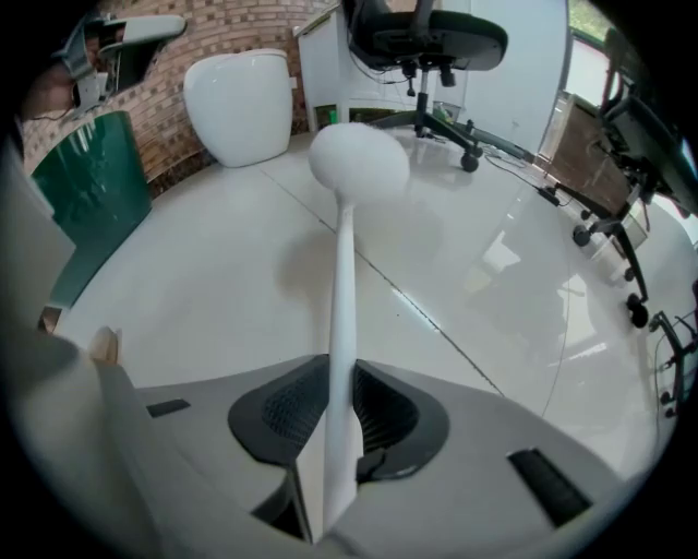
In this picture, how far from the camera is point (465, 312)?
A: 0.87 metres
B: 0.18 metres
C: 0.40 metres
B
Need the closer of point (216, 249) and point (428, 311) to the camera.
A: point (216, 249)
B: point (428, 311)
B
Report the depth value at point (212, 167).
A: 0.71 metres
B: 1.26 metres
A
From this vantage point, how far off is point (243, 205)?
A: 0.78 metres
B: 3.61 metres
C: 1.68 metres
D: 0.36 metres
D
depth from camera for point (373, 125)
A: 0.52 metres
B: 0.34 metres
A
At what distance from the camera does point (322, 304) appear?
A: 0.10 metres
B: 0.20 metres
B
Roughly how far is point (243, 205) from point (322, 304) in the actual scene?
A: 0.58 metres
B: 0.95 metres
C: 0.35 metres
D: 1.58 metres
C
